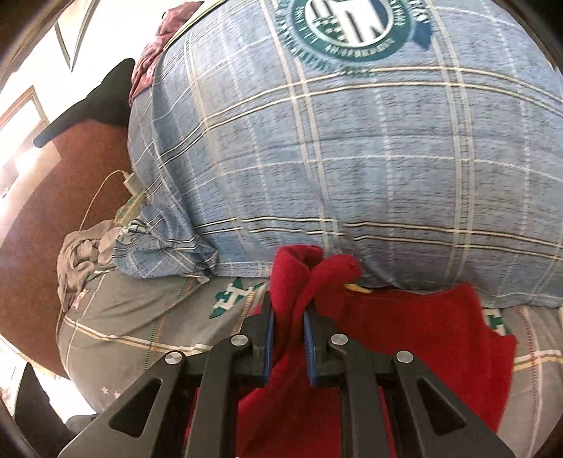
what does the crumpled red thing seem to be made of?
it seems to be made of soft fabric.
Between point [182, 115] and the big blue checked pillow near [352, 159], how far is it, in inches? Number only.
10
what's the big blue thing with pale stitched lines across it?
it looks like a big denim-style cushion or pillow.
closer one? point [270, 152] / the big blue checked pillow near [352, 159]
big blue checked pillow near [352, 159]
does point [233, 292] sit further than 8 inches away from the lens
yes
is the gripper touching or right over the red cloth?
yes, it is
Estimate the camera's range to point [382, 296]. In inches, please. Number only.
9
